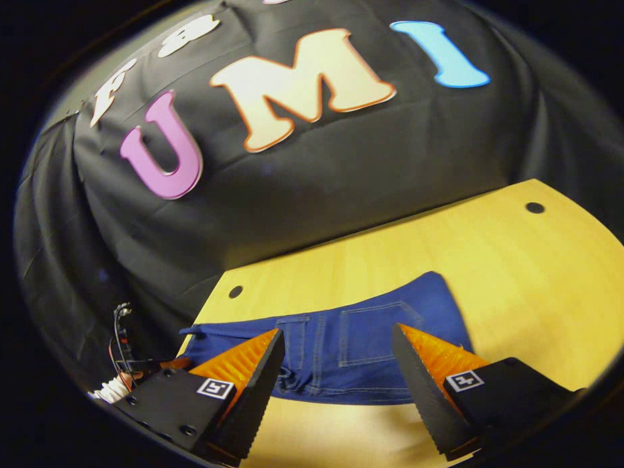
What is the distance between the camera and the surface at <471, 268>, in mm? 327 mm
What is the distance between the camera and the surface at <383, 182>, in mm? 502 mm
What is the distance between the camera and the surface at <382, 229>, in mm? 578 mm
